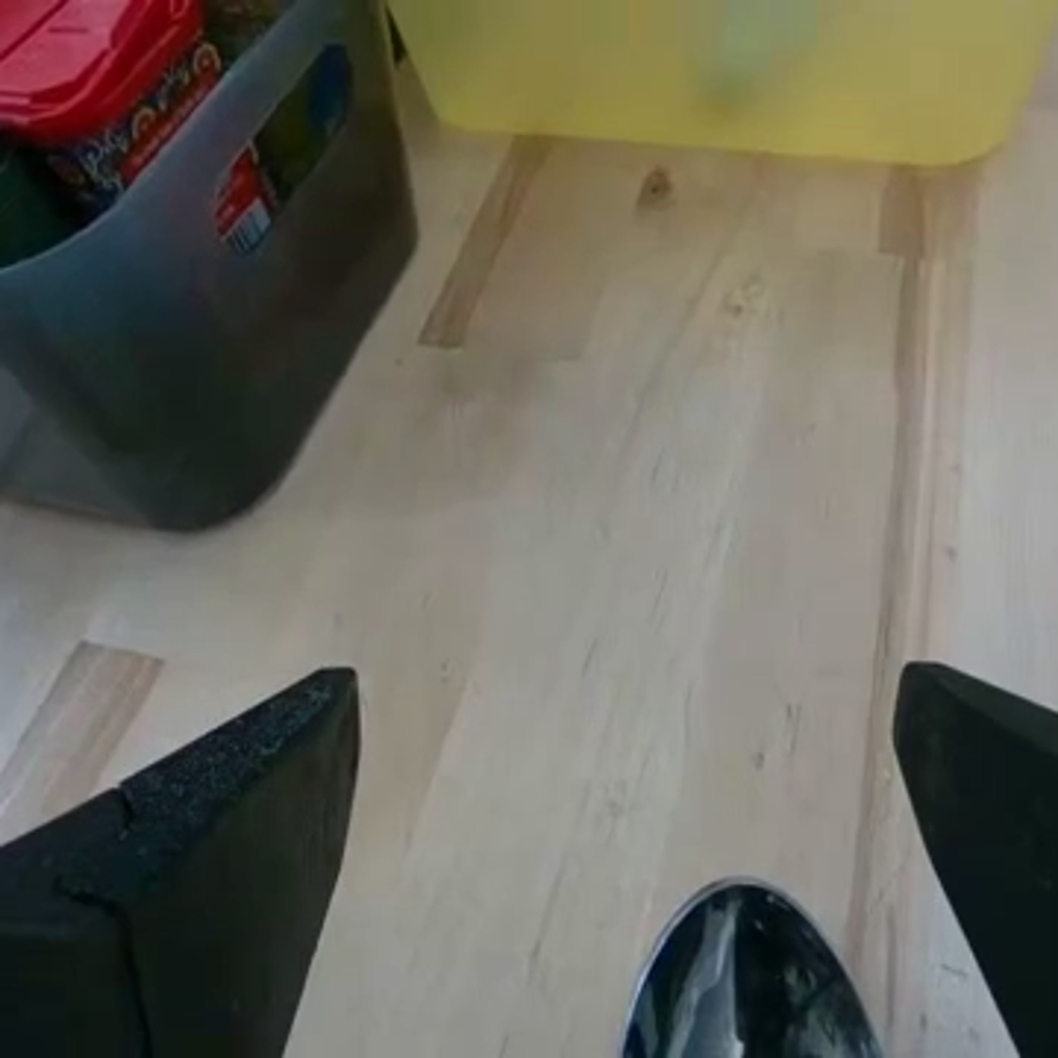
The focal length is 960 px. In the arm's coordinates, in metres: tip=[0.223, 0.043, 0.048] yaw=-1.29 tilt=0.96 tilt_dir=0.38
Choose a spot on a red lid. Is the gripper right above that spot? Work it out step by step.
Red lid: pixel (48, 63)
Spot straight below the gripper: (659, 863)
Offset right in the image ≈ -0.098 m
Offset up in the image ≈ 0.125 m
Image right, in the arm's axes = (cos(yaw), sin(yaw)) = (cos(-1.29), sin(-1.29)) = (0.277, -0.961)
Image up, in the arm's axes = (-sin(yaw), cos(yaw)) = (0.961, 0.277)
Move = offset right · image right + offset up · image up = -0.098 · (0.277, -0.961) + 0.125 · (0.961, 0.277) = (0.093, 0.129) m
Target = tip + move = (0.223, 0.043) + (0.093, 0.129) = (0.316, 0.172) m
Length of the move = √(0.093² + 0.129²) = 0.159 m
Lined up (within 0.02 m)? 0.159 ≥ 0.02, so no
